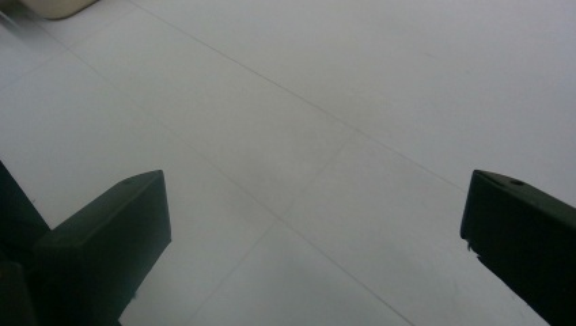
### What's the depth to the point at column 203, row 158?
9.1 inches

### Tell me whether the point at column 243, row 189 is closer to the camera than the point at column 393, row 302. Reply YES or NO.
NO

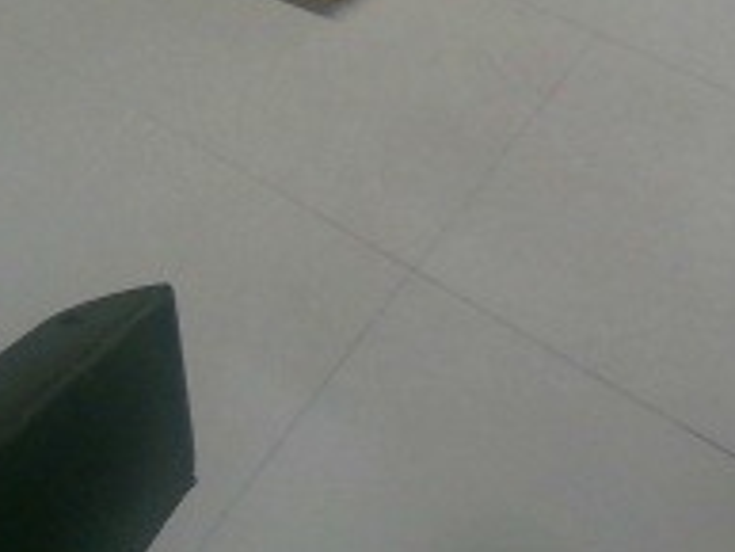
### What's the depth to the point at column 78, row 85?
10.4 inches

### Tell me whether the point at column 55, row 165 is closer to the camera than the point at column 474, row 283. Reply YES or NO.
NO

